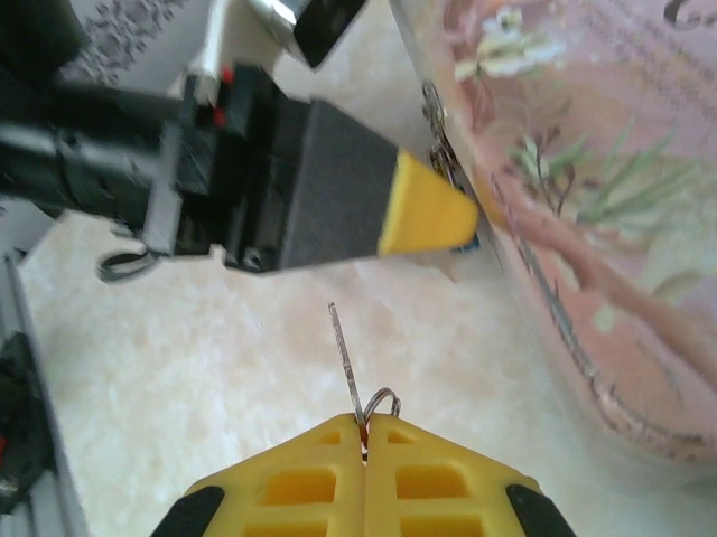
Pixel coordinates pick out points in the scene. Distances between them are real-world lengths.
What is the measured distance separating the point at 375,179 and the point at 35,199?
144mm

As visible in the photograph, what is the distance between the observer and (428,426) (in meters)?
0.204

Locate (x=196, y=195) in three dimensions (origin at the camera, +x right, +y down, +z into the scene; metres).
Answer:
(-0.050, -0.024, 0.137)

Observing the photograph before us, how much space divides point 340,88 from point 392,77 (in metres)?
0.053

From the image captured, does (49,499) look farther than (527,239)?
Yes

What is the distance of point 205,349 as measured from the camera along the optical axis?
12.11 inches

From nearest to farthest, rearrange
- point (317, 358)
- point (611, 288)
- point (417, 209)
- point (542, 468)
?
point (611, 288) < point (417, 209) < point (542, 468) < point (317, 358)

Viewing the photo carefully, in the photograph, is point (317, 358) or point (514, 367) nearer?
point (514, 367)

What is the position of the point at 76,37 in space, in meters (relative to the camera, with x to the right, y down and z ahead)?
(-0.101, -0.085, 0.157)

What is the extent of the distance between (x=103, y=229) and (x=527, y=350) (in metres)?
0.469

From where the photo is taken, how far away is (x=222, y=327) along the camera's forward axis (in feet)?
1.017

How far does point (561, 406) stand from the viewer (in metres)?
0.180

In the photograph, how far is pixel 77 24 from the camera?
0.520 feet

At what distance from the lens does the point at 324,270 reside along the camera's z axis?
285 mm

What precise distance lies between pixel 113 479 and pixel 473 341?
0.258 m

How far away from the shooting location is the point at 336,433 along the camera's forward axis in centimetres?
8.2

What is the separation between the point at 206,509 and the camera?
0.059 metres

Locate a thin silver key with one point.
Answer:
(345, 358)
